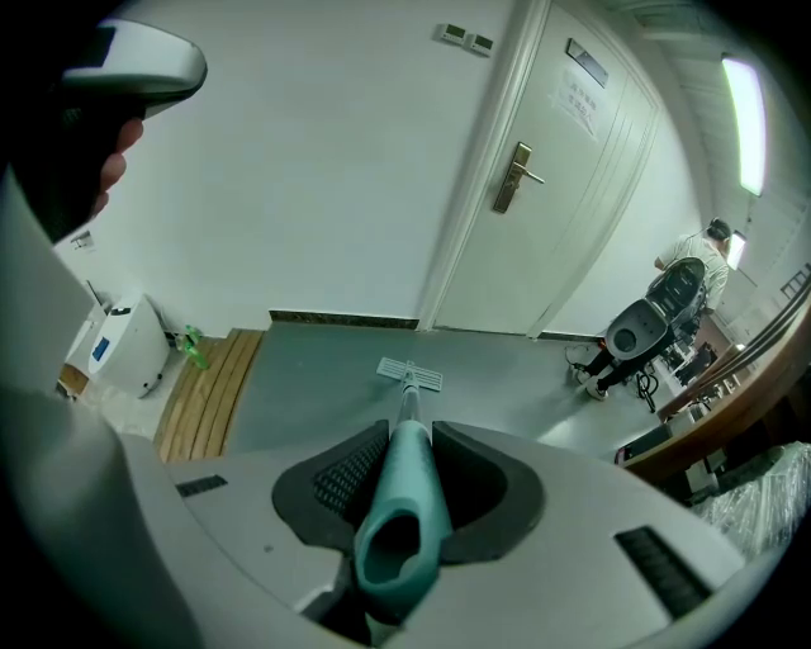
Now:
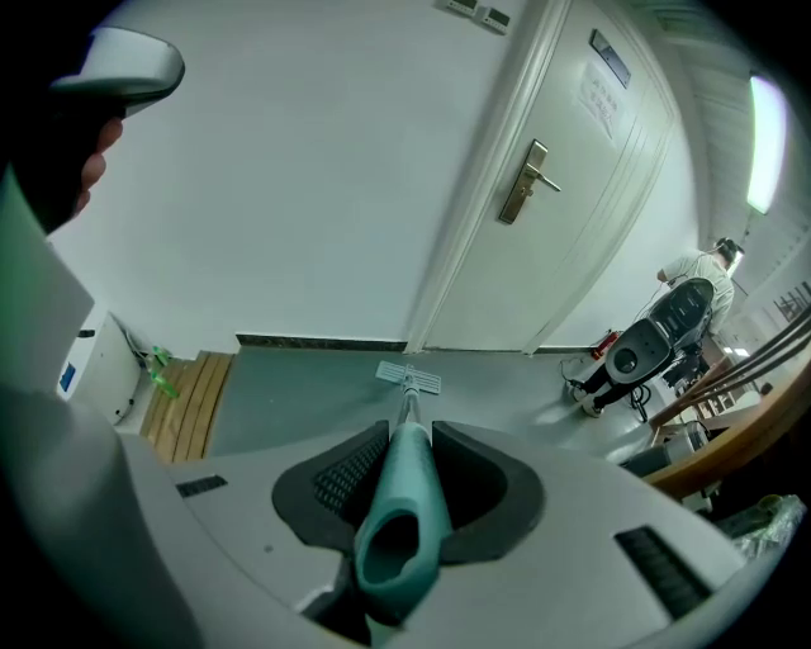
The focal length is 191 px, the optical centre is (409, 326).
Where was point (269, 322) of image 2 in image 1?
[300, 299]
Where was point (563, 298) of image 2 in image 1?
[561, 282]
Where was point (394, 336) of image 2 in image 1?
[408, 314]
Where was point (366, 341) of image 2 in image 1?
[383, 318]
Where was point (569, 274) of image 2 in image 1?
[564, 259]
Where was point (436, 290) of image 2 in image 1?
[443, 271]
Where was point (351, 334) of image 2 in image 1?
[370, 310]
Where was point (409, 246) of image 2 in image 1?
[420, 233]
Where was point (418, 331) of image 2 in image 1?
[428, 310]
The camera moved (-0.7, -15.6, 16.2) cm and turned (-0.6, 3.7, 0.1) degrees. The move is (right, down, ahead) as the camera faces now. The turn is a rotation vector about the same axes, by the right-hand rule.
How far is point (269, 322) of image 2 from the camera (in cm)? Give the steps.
Same point in image 1: (300, 299)
Lens distortion: too large to triangulate
Depth by eye: about 87.5 cm
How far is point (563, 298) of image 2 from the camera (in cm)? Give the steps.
Same point in image 1: (561, 282)
Lens distortion: too large to triangulate
Depth by eye: about 116.4 cm
